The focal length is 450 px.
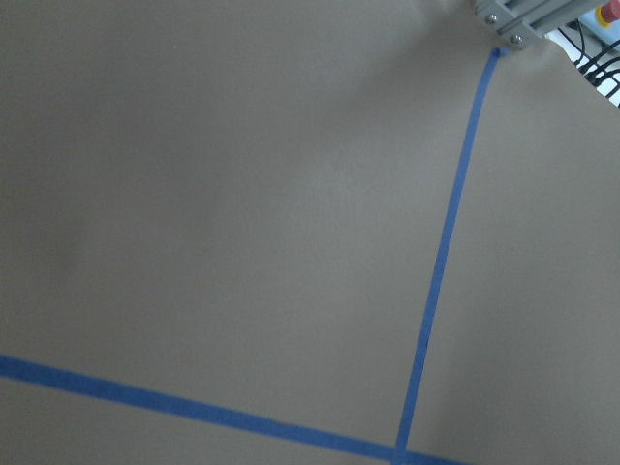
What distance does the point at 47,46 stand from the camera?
23.0cm

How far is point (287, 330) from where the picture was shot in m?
0.274

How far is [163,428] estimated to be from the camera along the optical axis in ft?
0.775

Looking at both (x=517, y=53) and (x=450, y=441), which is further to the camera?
(x=517, y=53)

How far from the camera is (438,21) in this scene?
358mm

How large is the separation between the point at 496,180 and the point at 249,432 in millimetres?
272

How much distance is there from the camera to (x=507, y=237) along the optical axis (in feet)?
1.218

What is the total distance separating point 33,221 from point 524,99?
38.8cm

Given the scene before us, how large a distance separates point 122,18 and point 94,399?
0.666 feet

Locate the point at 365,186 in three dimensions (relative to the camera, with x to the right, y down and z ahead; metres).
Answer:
(0.039, -0.033, 0.312)

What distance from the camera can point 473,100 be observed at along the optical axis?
14.48 inches

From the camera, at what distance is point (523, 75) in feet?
1.311

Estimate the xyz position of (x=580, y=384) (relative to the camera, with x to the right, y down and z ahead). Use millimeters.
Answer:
(240, 133, 397)

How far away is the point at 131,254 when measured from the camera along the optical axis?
0.783ft

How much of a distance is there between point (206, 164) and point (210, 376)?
0.396ft

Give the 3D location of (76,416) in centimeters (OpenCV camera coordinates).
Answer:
(-11.4, 8.9, 21.9)

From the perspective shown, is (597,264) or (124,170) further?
(597,264)

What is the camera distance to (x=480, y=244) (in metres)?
0.356

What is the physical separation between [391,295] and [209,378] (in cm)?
13.4

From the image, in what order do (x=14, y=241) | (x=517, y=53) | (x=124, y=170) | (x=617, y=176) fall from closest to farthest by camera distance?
1. (x=14, y=241)
2. (x=124, y=170)
3. (x=517, y=53)
4. (x=617, y=176)

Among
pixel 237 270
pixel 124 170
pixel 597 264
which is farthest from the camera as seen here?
pixel 597 264

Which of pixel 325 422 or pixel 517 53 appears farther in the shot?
pixel 517 53

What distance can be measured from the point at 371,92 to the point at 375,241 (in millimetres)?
107
